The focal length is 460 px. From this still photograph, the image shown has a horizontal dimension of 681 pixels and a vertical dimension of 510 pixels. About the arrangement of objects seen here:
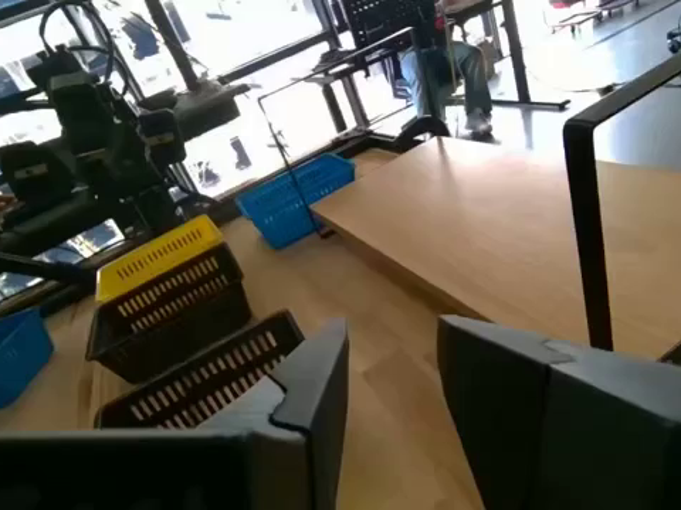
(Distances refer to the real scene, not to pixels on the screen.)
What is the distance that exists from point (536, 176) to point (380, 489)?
0.310m

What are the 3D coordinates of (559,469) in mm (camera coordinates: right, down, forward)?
(25, 25, 52)

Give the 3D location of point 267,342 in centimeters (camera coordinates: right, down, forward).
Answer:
(-5.4, 6.5, 34.3)

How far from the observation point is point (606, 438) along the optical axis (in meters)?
0.044

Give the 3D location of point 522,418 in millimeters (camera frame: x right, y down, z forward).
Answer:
(25, 22, 62)

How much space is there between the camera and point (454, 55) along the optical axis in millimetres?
2933

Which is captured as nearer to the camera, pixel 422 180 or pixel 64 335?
pixel 422 180

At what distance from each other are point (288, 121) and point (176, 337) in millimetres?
3178

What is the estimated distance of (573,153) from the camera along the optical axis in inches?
5.85

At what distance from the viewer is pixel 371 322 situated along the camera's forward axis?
390mm

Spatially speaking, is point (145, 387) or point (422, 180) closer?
point (145, 387)

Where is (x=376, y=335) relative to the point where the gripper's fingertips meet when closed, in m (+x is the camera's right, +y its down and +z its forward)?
(0.017, 0.047, 0.266)

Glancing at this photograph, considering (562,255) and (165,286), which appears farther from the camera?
(165,286)

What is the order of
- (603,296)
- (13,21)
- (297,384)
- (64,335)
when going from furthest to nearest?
(13,21)
(64,335)
(603,296)
(297,384)

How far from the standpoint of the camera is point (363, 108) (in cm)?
353.1

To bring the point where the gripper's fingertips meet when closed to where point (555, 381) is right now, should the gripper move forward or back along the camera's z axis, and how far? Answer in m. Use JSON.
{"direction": "back", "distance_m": 0.048}

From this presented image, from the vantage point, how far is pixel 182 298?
0.528 metres

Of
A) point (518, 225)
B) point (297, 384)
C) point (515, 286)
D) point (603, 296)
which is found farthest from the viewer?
point (518, 225)

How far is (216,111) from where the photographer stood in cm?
108.8

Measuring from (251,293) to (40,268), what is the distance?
0.370 meters

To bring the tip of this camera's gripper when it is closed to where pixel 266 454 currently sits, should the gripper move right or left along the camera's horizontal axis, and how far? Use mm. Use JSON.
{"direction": "left", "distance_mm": 21}

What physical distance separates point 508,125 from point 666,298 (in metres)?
2.994

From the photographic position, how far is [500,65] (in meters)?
3.429

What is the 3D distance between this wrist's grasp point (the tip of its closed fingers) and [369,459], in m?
0.202

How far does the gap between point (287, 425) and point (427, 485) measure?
228mm

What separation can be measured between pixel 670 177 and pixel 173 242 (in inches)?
19.34

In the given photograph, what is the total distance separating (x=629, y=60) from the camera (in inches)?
120.66
